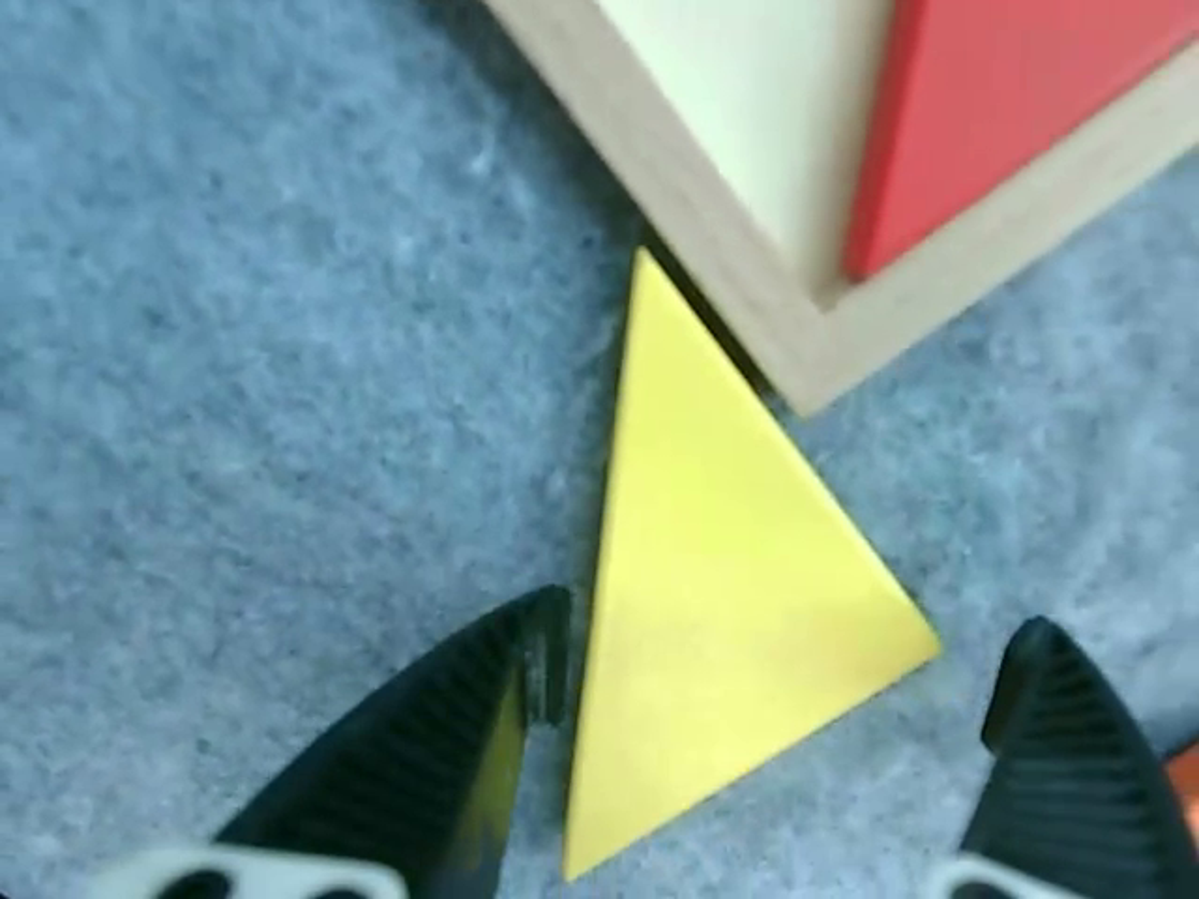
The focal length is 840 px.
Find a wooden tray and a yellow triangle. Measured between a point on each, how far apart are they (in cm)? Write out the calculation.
Wooden tray: at (750, 319), depth ~ 9.9 cm
Yellow triangle: at (722, 600), depth ~ 11.4 cm
Gap in the image plane ~ 3.6 cm
Depth gap = 11.4 - 9.9 = 1.5 cm
Total distance = sqrt(gap in the image plane**2 + depth gap**2) = sqrt(3.6**2 + 1.5**2) = 3.9 cm
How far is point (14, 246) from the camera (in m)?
0.10
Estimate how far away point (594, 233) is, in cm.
10.4
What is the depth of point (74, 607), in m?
0.12
